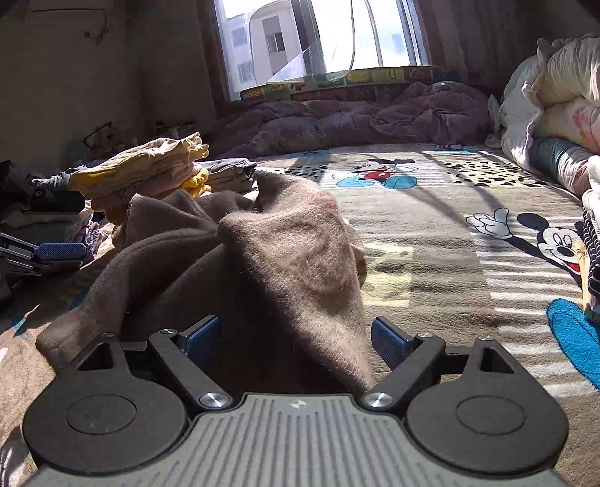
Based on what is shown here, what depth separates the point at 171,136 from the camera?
1652mm

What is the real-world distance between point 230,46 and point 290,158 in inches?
49.45

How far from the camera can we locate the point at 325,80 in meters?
1.44

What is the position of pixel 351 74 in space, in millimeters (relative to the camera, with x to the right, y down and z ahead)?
(327, -1056, 1378)

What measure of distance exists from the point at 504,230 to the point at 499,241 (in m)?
0.04

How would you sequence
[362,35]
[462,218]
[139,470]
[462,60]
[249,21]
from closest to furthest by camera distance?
1. [139,470]
2. [462,218]
3. [462,60]
4. [362,35]
5. [249,21]

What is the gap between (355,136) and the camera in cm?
123.4

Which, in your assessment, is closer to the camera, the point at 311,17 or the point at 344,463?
the point at 344,463

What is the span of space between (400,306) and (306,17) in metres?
1.96

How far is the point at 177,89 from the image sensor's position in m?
1.77

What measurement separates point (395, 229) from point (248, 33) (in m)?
1.95

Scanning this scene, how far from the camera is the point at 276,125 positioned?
1405 millimetres

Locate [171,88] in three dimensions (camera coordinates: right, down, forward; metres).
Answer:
(-0.994, -1.318, 1.776)

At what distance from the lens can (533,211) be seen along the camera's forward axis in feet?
1.14

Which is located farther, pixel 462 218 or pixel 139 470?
pixel 462 218

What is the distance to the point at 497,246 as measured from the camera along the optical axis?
0.29 m

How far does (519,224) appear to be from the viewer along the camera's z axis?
320mm

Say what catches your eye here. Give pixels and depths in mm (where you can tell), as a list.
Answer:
- sunlit window (323, 38)
- crumpled purple quilt (356, 116): 1261 mm
